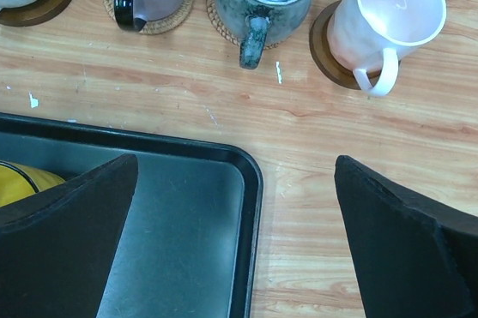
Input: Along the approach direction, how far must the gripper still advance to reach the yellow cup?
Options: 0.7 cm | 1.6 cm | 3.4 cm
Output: 3.4 cm
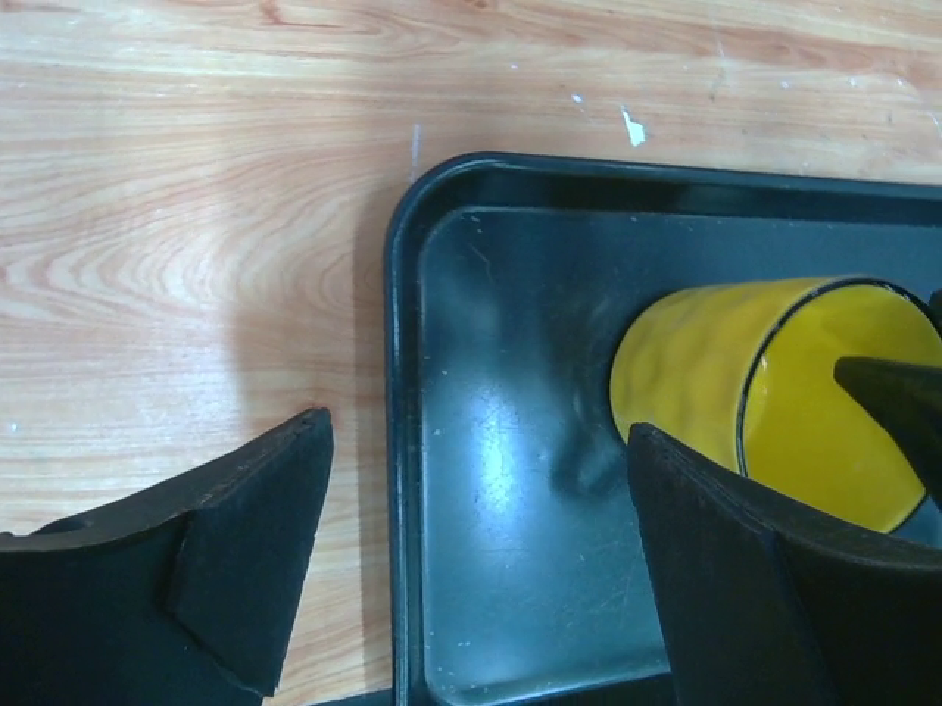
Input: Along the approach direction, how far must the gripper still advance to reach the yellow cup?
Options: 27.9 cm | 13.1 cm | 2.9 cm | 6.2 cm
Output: 2.9 cm
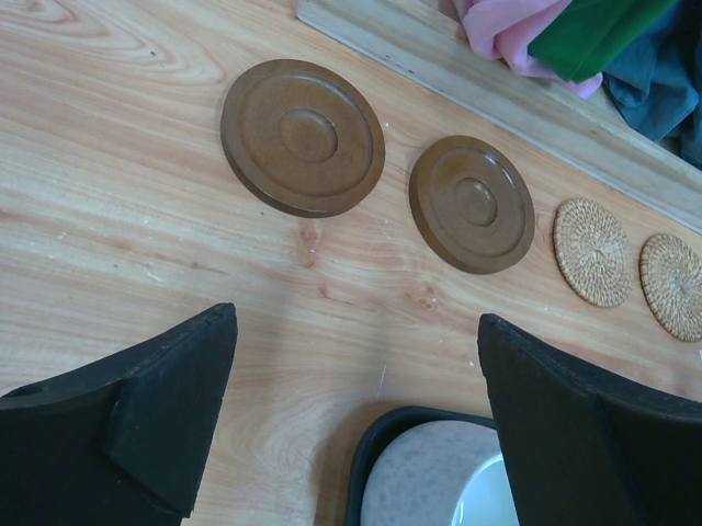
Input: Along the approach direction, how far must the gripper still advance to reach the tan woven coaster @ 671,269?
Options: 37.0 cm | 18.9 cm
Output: 18.9 cm
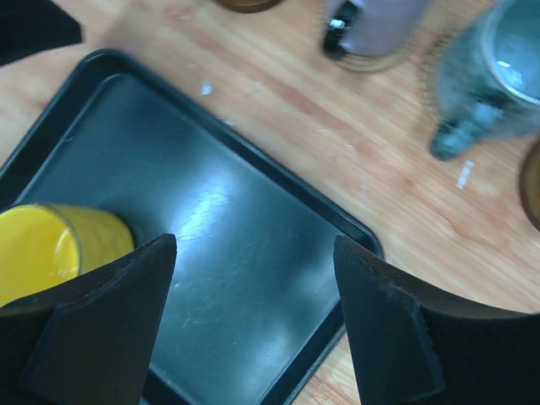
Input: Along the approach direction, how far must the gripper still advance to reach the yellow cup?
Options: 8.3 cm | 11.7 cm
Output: 8.3 cm
